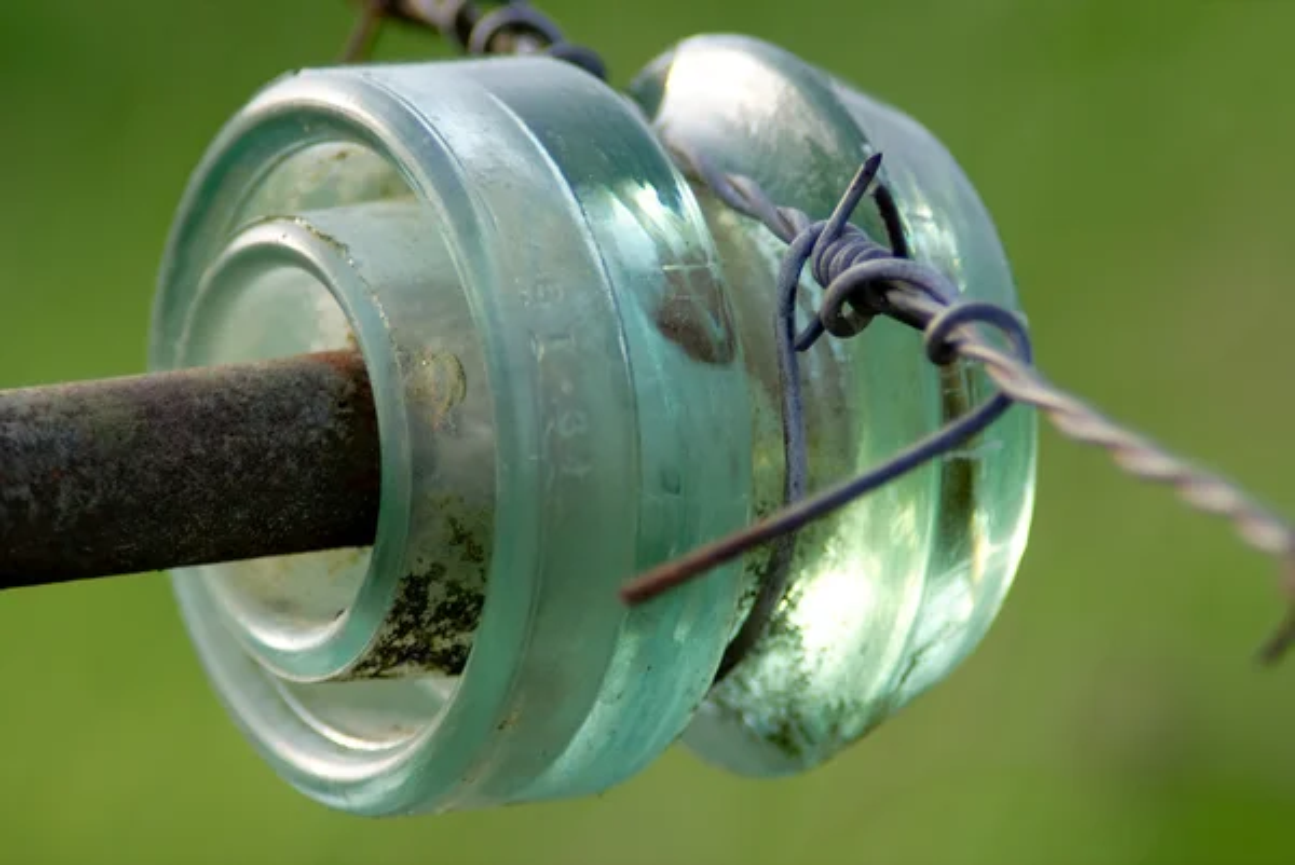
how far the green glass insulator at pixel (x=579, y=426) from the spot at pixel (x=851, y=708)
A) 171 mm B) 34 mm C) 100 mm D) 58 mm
D
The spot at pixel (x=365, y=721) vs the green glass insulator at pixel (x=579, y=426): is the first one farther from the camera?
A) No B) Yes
B
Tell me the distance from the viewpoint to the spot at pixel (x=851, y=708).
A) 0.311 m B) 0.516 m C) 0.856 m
A
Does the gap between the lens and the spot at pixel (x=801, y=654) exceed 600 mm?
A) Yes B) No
B
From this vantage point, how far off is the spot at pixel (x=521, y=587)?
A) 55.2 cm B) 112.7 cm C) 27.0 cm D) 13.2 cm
C
